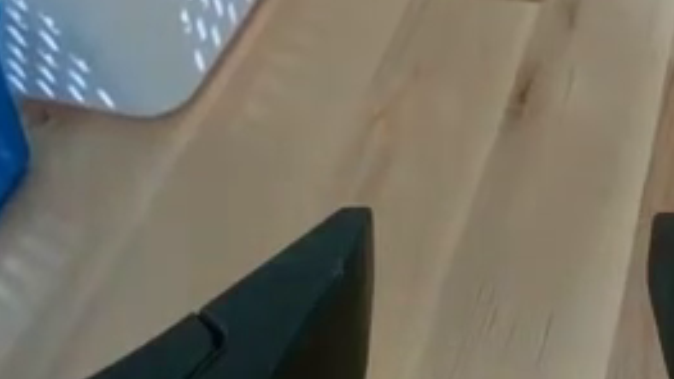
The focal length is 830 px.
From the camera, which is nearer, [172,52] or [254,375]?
[254,375]

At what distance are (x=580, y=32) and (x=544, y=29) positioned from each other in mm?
12

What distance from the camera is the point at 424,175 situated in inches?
9.32

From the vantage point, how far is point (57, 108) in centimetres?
28.2

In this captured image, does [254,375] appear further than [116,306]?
No

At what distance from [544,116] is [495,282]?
0.058 meters

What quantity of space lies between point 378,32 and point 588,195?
0.094m

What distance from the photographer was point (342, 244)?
95mm

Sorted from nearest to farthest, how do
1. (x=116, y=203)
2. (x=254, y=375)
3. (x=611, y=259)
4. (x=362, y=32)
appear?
(x=254, y=375), (x=611, y=259), (x=116, y=203), (x=362, y=32)

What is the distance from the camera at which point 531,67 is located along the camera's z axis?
25.3 cm

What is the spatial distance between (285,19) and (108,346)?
0.124m

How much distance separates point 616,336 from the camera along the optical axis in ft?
0.644

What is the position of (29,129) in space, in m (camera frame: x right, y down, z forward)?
(-0.097, -0.020, 0.278)

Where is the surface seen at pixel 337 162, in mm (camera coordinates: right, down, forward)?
(1, -8, 246)

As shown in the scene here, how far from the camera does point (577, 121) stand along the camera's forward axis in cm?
23.7

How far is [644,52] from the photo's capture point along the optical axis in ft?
0.811

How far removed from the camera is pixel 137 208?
250 millimetres

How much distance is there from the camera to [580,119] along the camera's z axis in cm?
23.7

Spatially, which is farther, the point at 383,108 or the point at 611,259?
the point at 383,108

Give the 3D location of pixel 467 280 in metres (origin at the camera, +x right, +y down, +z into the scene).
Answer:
(0.034, 0.023, 0.214)

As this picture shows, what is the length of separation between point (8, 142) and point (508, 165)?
14.4cm

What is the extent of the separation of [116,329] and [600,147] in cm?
14.0

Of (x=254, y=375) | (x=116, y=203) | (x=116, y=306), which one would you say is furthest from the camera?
(x=116, y=203)
